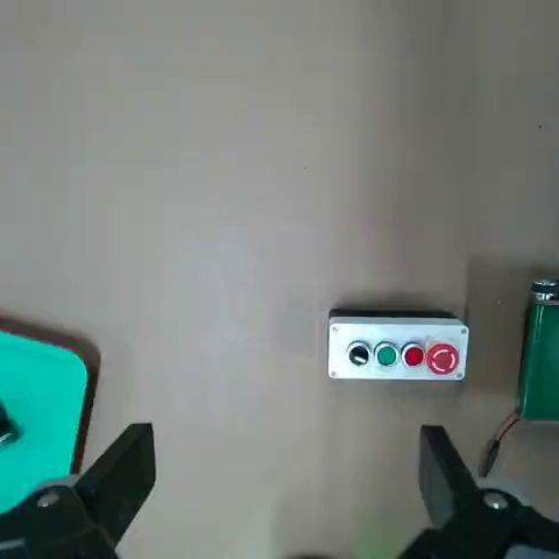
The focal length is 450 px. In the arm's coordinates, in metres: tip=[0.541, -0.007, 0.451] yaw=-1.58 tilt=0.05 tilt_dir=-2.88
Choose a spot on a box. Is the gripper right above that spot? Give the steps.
Box: at (397, 346)
Going straight down, the gripper lands at: (309, 265)
Offset right in the picture ≈ 0.109 m
Offset up in the picture ≈ -0.092 m
Picture right, in the arm's axes = (cos(yaw), sin(yaw)) = (cos(-1.58), sin(-1.58)) = (-0.009, -1.000)
Picture up, in the arm's axes = (-sin(yaw), cos(yaw)) = (1.000, -0.009)
Move = offset right · picture right + offset up · picture up = 0.109 · (-0.009, -1.000) + (-0.092) · (1.000, -0.009) = (-0.093, -0.108) m
New position = tip + move = (0.541, -0.007) + (-0.093, -0.108) = (0.448, -0.115) m
Distance to move = √((-0.093)² + (-0.108)²) = 0.143 m
Lined up (within 0.02 m)? 0.143 ≥ 0.02, so no
